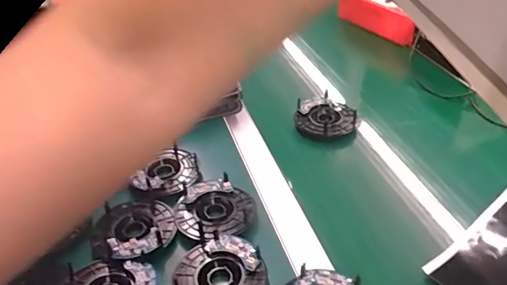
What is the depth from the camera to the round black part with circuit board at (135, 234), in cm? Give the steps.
Opposite edges: (96, 230), (177, 230)
Real span across the view ≈ 10.1 cm
Span in the image = 177 - 96 = 81 px
Focal length ≈ 440 px
Distance = focal length × real span / span in the image = 440 × 10.1 / 81 = 54.9 cm
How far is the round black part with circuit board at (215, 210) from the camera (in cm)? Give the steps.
Opposite edges: (174, 206), (256, 206)
Real span across the view ≈ 10.4 cm
Span in the image = 256 - 174 = 82 px
Distance = focal length × real span / span in the image = 440 × 10.4 / 82 = 55.8 cm
